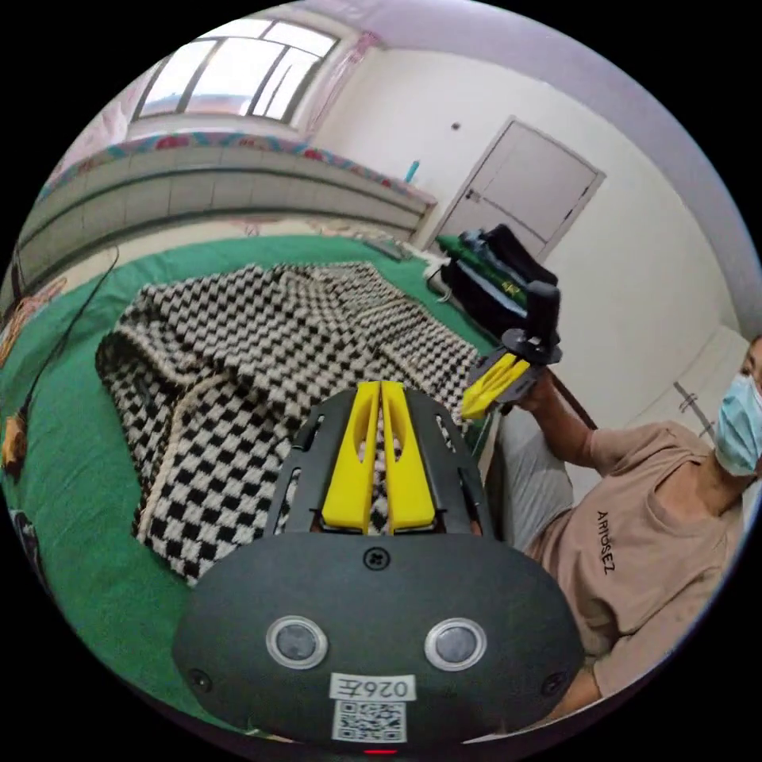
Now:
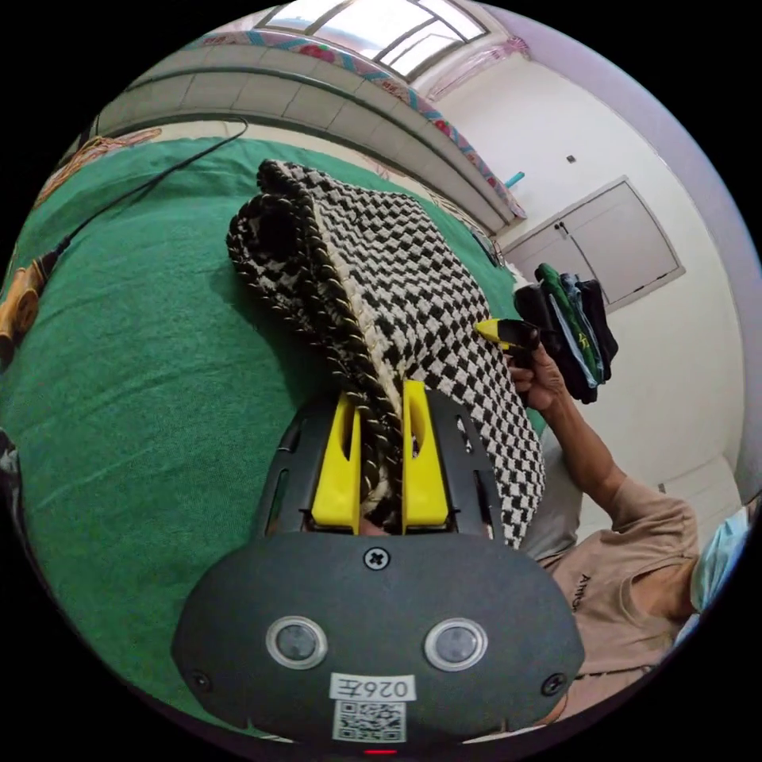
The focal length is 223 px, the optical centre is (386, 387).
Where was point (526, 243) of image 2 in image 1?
[446, 225]
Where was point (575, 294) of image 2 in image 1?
[480, 247]
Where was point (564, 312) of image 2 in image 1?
[478, 270]
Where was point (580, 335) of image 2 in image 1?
[504, 284]
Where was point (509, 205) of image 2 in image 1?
[415, 197]
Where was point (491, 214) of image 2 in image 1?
[402, 214]
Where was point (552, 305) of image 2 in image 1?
[463, 270]
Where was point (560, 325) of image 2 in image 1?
[479, 285]
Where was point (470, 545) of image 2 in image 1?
on the gripper
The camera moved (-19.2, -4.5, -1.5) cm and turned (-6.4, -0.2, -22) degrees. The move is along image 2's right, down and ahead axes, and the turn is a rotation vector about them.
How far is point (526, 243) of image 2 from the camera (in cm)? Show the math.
In image 1: (446, 225)
Lens distortion: too large to triangulate
Depth ~ 188.2 cm
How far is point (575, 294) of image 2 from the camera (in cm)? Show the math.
In image 1: (480, 247)
Lens distortion: too large to triangulate
Depth ~ 58.5 cm
